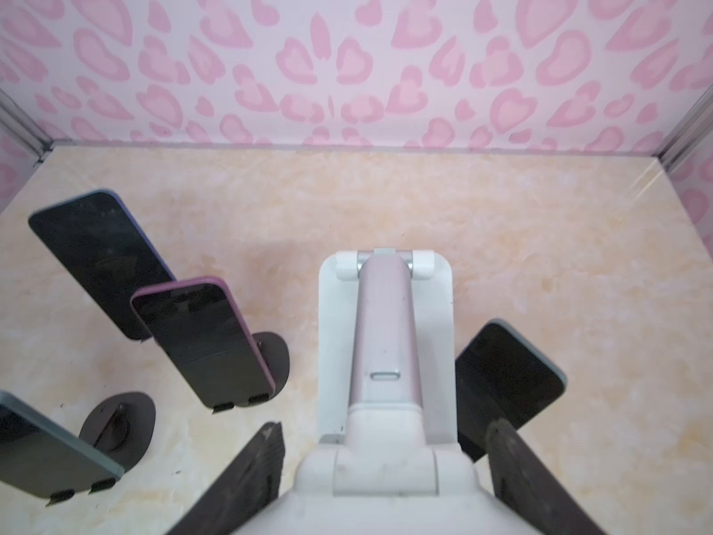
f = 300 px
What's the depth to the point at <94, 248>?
0.314 m
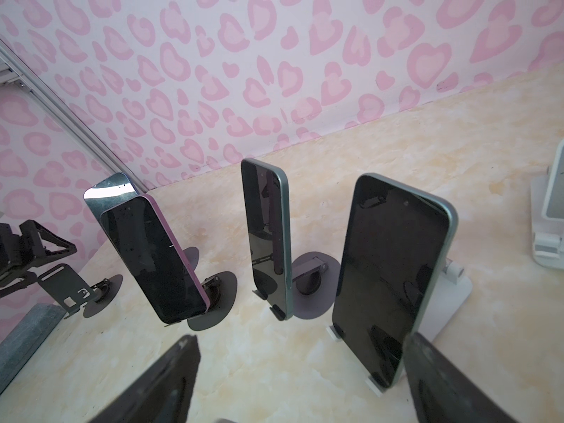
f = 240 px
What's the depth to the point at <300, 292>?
0.290 m
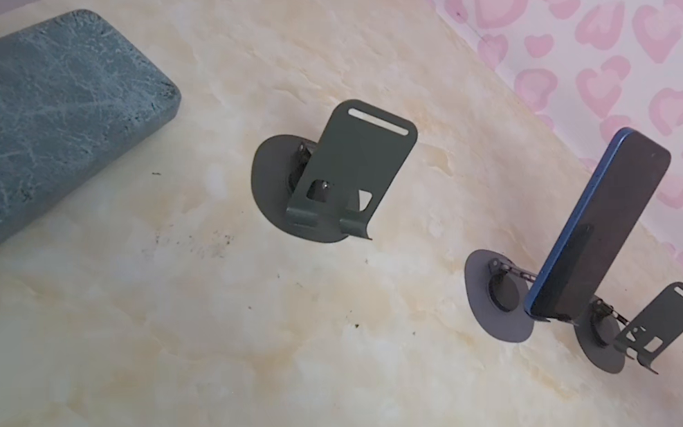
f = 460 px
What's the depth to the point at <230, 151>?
0.341 m
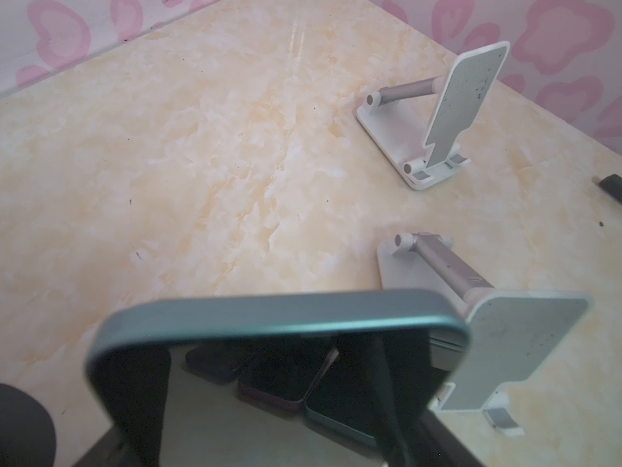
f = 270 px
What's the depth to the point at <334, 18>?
0.393 m
